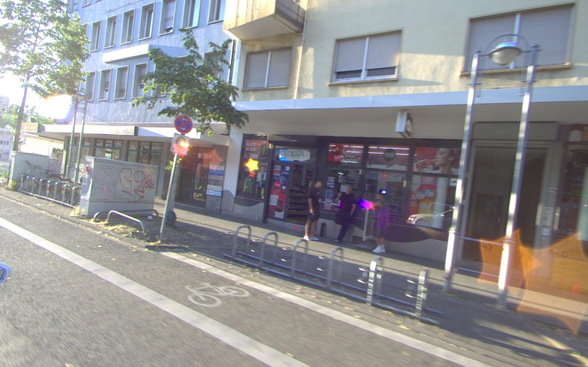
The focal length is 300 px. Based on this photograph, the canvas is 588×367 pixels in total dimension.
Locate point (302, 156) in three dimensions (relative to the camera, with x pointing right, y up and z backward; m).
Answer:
(0.25, 1.19, -10.67)

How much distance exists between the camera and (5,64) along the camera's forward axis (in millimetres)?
11893

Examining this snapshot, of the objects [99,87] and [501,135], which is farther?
[99,87]

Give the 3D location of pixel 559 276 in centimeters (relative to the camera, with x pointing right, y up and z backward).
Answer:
(601, -187, -688)

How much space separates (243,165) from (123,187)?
4.47 meters

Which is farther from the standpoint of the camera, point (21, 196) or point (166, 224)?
point (21, 196)

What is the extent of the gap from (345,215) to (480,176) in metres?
7.10

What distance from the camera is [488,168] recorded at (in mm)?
12482

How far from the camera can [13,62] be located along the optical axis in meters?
11.9

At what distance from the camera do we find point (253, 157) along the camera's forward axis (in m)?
11.9

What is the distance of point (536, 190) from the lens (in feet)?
30.6

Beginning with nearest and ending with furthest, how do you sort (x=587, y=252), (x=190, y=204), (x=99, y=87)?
(x=587, y=252) < (x=190, y=204) < (x=99, y=87)

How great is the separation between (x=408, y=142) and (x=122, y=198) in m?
8.73

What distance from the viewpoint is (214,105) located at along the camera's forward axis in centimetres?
729

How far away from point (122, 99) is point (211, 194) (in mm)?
8924

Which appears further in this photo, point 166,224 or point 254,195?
point 254,195

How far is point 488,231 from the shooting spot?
1267 cm

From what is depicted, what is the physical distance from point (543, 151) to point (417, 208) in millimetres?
3543

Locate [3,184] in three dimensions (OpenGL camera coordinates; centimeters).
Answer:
(-1270, 31, -1314)

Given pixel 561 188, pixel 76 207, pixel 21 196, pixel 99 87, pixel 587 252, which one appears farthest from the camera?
pixel 99 87

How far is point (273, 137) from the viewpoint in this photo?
10944mm

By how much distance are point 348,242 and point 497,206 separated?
741 cm

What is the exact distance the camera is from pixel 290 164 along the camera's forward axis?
432 inches
